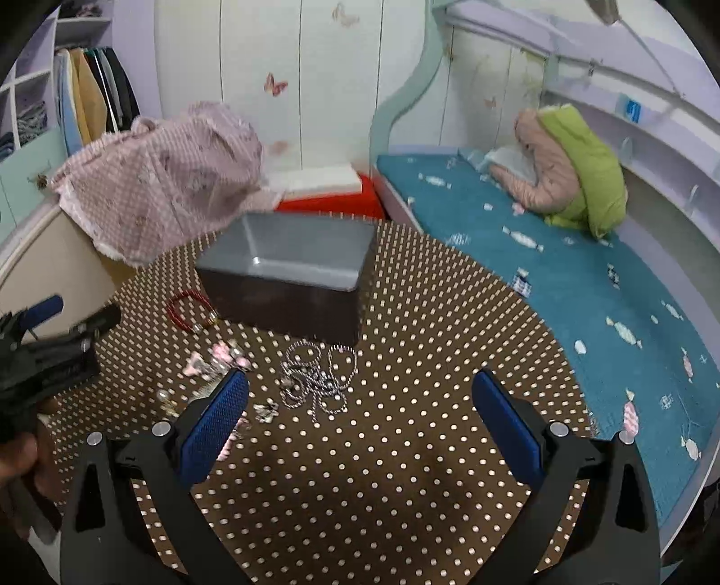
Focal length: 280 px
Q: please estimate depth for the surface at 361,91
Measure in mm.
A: 1135
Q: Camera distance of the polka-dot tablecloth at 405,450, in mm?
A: 167
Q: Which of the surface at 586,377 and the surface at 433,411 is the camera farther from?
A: surface at 586,377
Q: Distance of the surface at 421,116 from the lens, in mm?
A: 1265
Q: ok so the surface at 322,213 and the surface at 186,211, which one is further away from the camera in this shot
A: surface at 322,213
